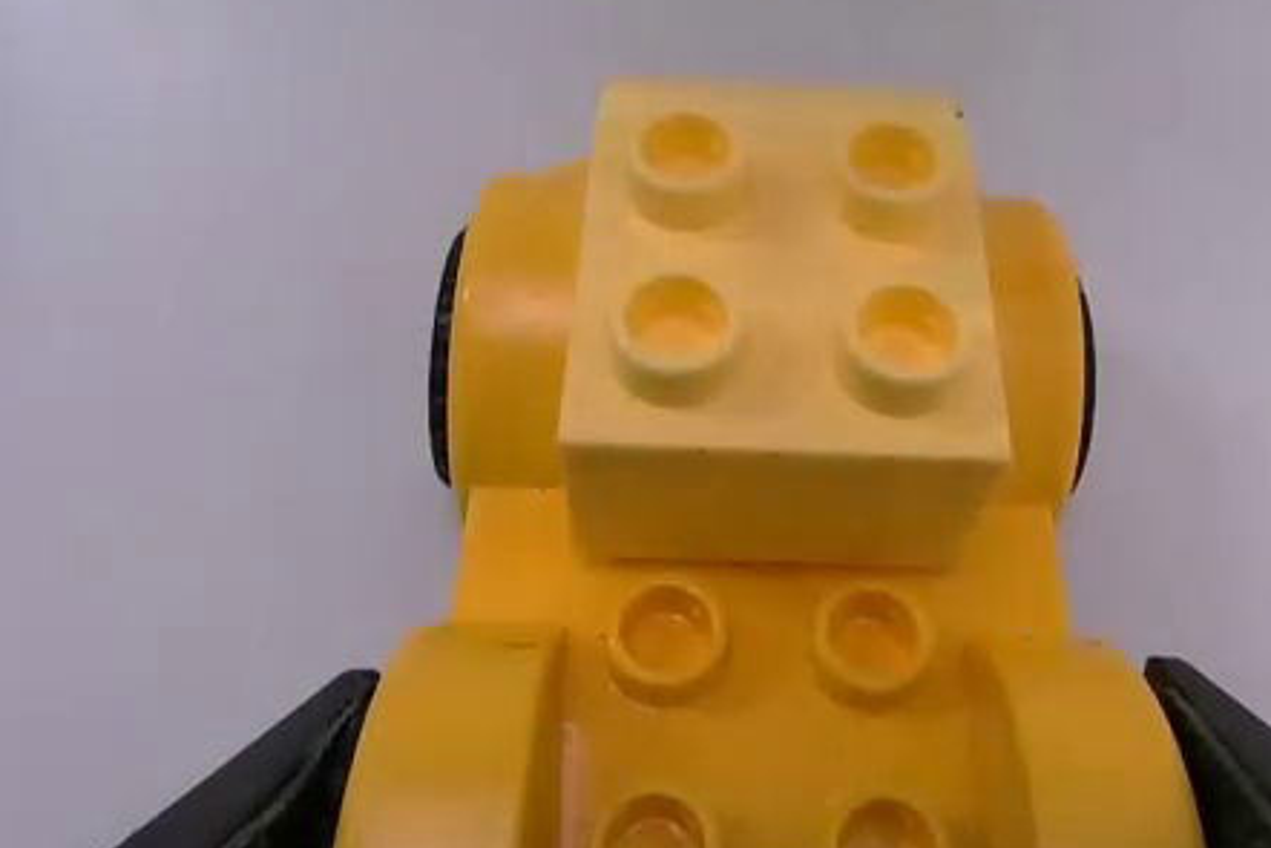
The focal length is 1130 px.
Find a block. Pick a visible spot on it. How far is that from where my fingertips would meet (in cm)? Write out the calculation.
Where the fingertips would meet: at (768, 731), depth ≈ 9.5 cm
Block: at (786, 398), depth ≈ 8.2 cm
Forward = object depth − fingertip depth = 8.2 − 9.5 = -1.3 cm
Right of the fingertips ≈ 0.1 cm
Down from the fingertips ≈ -2.9 cm
Distance = √(forward² + right² + down²) = √((-1.3)² + 0.1² + (-2.9)²) = 3.2 cm
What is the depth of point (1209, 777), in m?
0.077
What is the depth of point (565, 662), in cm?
8.8
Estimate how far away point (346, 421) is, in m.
0.123
